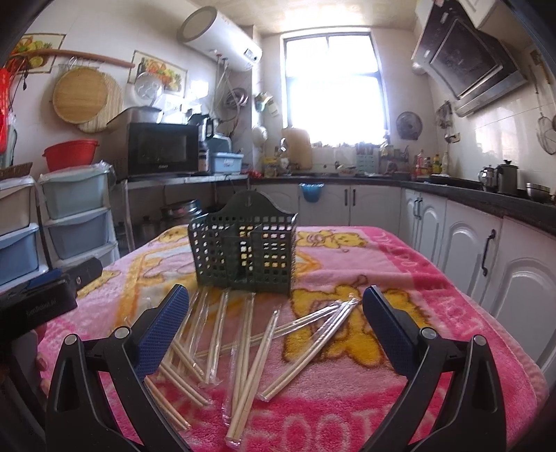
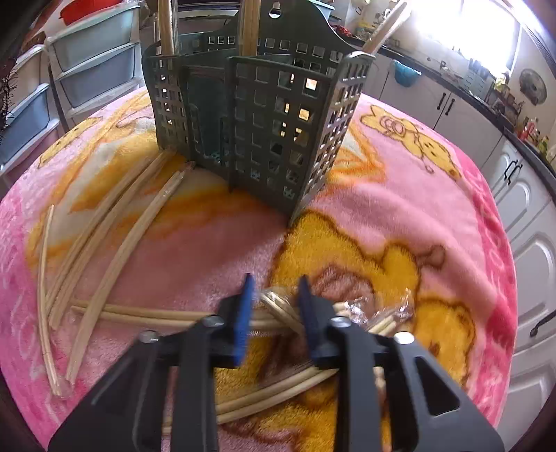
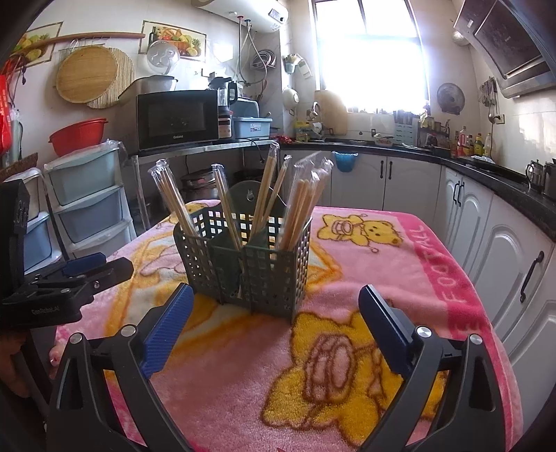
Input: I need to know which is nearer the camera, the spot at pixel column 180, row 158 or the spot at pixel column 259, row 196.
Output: The spot at pixel column 259, row 196
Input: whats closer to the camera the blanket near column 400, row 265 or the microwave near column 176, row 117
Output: The blanket
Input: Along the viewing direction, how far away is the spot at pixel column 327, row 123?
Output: 6.0ft
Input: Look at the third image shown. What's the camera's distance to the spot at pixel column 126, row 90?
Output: 2.2ft
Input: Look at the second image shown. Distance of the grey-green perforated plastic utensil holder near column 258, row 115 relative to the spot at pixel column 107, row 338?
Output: 0.5ft
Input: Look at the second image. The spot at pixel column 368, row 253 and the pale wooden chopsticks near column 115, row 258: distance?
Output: 0.6ft
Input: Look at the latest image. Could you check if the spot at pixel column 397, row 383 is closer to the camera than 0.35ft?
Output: No
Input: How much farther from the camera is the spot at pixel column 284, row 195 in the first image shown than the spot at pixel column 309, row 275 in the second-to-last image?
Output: 5.3ft
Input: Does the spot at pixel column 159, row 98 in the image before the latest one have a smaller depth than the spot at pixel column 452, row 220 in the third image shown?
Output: Yes
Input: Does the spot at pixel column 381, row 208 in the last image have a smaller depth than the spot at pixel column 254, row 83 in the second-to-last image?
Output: No
